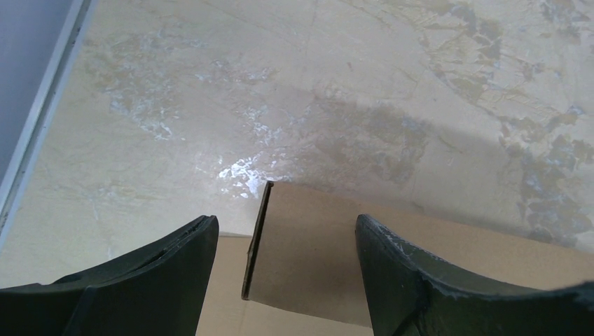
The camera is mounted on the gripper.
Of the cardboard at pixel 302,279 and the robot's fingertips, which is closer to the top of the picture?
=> The robot's fingertips
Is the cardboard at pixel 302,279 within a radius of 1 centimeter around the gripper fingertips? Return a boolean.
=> False
